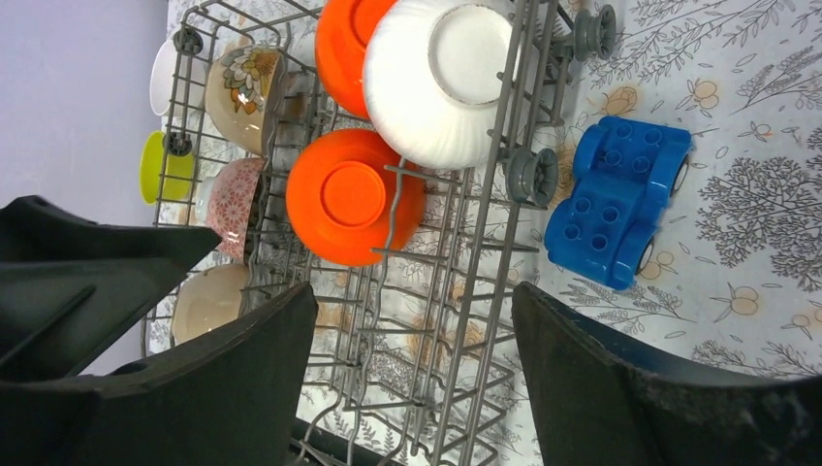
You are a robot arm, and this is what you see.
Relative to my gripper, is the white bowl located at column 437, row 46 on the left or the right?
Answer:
right
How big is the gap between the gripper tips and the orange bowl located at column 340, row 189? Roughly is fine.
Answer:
160 millimeters
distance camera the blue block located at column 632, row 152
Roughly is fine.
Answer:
238 millimeters
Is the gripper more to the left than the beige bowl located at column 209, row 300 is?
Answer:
no
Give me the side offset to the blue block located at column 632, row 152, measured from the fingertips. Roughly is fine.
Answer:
right 125 millimeters
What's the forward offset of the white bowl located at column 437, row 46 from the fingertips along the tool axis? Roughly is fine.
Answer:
143 millimeters
